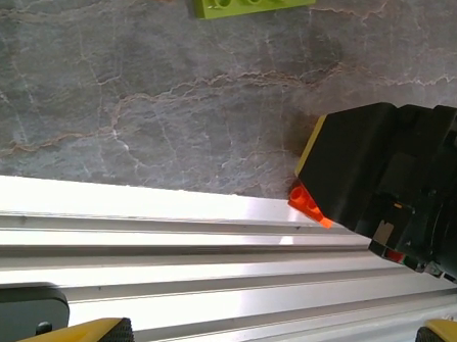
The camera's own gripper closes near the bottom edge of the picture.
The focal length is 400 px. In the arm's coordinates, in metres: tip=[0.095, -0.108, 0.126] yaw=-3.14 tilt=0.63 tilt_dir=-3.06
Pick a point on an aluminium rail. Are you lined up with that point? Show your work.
Aluminium rail: pixel (152, 249)
Where the gripper would land if lowered straight down: (120, 181)
Offset right in the picture ≈ 0.010 m
Offset up in the picture ≈ -0.041 m
Picture right, in the arm's axes = (cos(yaw), sin(yaw)) = (cos(-3.14), sin(-3.14)) = (-1.000, -0.002)
Picture up, in the arm's axes = (-sin(yaw), cos(yaw)) = (0.002, -1.000)
Move = offset right × picture right + offset up × picture up = 0.010 × (-1.000, -0.002) + (-0.041) × (0.002, -1.000) = (-0.010, 0.041) m
Goal = tip + move = (0.095, -0.108) + (-0.010, 0.041) = (0.085, -0.067) m
Distance to move = √((-0.010)² + 0.041²) = 0.042 m
Lined up (within 0.02 m)? 0.042 ≥ 0.02, so no
